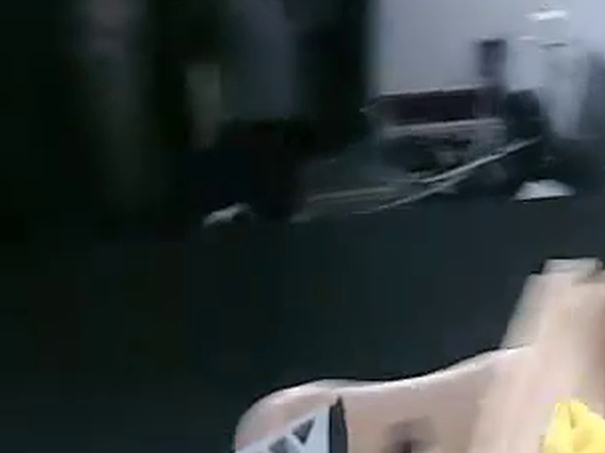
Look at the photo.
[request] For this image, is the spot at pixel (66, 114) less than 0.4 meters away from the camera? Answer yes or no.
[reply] No
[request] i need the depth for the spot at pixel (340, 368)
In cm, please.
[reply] 42.9 centimeters
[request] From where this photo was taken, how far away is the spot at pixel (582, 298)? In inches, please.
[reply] 8.0 inches
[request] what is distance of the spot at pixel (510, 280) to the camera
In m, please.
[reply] 0.474 meters
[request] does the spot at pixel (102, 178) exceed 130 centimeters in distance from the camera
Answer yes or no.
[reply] No
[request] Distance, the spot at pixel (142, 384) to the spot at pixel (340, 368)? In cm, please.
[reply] 9.1 centimeters
